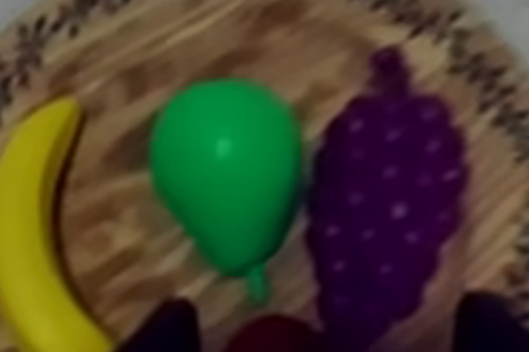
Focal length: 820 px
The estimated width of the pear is 0.065 meters.
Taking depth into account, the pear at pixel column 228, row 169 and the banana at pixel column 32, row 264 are 0.091 meters apart.
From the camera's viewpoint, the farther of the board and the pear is the board.
